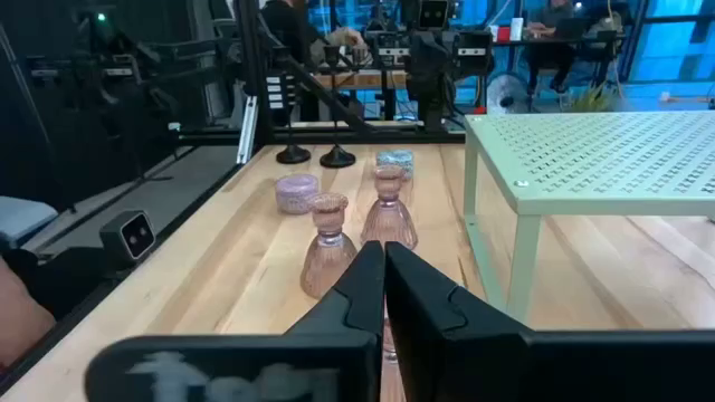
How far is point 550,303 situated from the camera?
1.096ft

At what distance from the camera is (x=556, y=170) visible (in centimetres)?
26.9

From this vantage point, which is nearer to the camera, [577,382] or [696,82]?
[577,382]

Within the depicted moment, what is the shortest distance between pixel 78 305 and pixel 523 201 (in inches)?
16.42

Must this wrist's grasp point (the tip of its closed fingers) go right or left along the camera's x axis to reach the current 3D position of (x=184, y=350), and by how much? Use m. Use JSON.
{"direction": "left", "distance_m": 0.026}

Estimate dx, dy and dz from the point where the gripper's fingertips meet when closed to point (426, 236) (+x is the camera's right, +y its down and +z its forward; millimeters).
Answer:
(75, 26, 336)

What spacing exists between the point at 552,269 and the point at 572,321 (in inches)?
2.88

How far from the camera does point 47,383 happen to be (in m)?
0.281

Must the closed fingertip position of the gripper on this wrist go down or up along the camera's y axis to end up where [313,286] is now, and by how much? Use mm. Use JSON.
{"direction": "down", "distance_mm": 67}

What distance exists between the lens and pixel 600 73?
3.684m

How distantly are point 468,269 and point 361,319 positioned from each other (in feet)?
1.137

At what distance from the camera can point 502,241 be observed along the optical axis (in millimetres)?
428

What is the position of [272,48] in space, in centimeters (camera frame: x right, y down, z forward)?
(-16.8, -29.9, 71.8)

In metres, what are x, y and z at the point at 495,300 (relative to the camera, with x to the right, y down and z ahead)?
(0.130, 0.095, 0.340)

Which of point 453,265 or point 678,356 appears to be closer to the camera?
point 678,356

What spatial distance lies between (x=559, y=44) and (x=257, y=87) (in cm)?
379.2

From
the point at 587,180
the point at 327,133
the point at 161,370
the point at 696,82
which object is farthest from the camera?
the point at 696,82

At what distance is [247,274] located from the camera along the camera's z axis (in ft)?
1.295

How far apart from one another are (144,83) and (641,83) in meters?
4.675

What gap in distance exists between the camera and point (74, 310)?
35.0 centimetres

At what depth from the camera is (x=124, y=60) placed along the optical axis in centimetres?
70.7

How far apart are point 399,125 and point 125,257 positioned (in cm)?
59.4

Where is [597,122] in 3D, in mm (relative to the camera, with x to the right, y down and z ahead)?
(254, -82, 380)

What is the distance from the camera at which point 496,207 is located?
0.505m

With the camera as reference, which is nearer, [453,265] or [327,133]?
[453,265]

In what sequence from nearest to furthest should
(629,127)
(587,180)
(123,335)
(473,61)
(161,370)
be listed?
(161,370) → (587,180) → (123,335) → (629,127) → (473,61)

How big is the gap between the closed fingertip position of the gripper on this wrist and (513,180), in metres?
0.181
